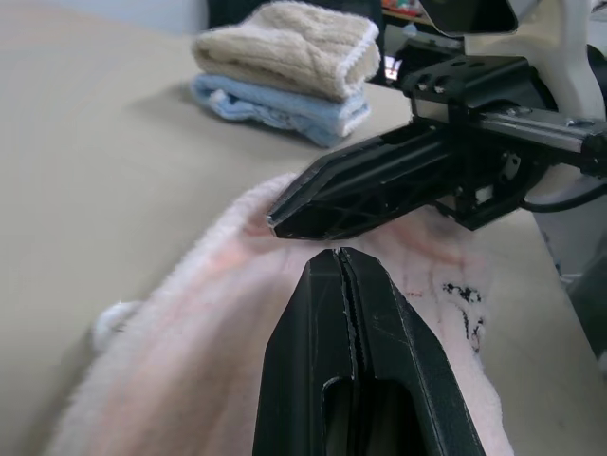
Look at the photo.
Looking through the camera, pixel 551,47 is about 12.0 cm away.
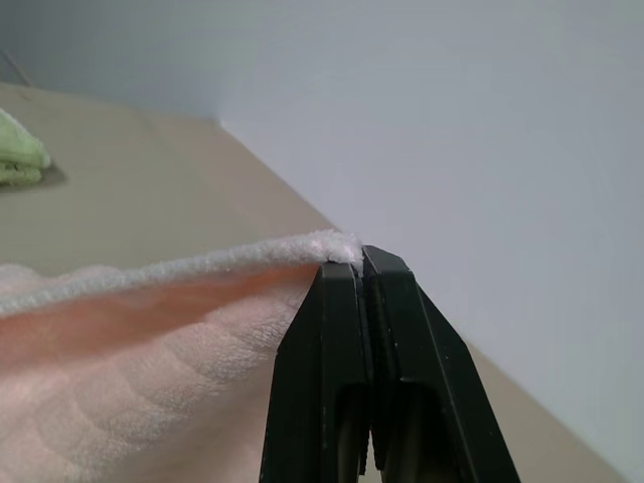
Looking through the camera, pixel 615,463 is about 50.0 cm away.
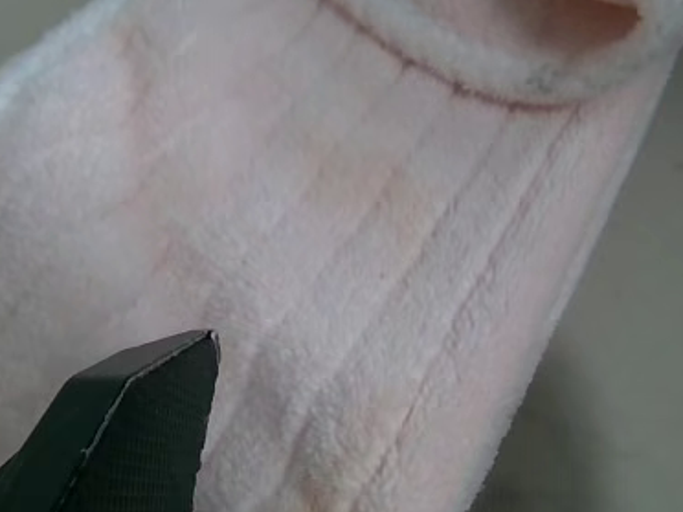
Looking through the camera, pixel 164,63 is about 14.5 cm away.
